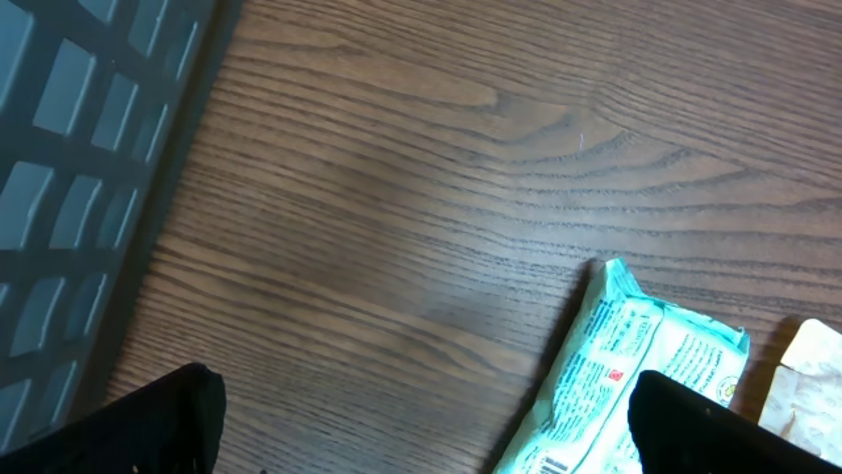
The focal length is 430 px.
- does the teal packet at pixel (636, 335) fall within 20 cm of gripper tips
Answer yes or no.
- yes
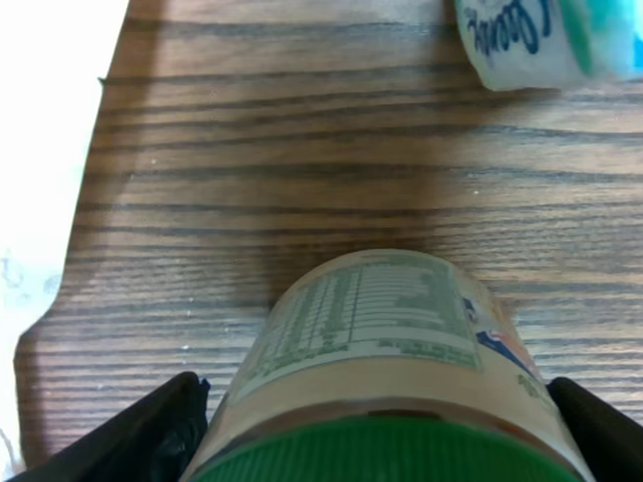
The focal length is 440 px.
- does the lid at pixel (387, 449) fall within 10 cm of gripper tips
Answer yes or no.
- yes
